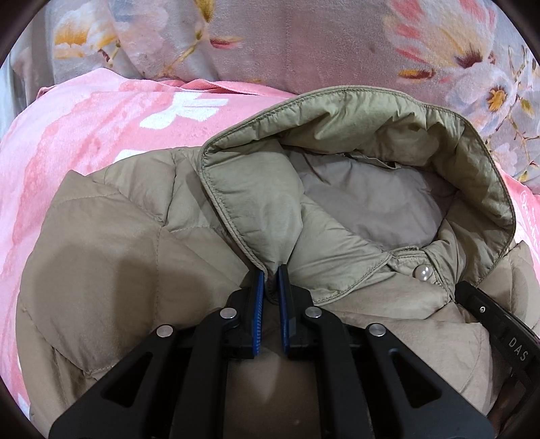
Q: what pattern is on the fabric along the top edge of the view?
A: floral print
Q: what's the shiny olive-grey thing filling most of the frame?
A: a jacket
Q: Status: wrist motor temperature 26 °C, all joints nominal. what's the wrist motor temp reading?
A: The wrist motor is at 26 °C.
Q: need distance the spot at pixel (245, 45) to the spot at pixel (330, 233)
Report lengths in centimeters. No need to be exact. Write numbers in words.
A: Twenty-six centimetres
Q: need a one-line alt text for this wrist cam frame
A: An olive-grey jacket lies on pink fabric with black gripper fingers over it.
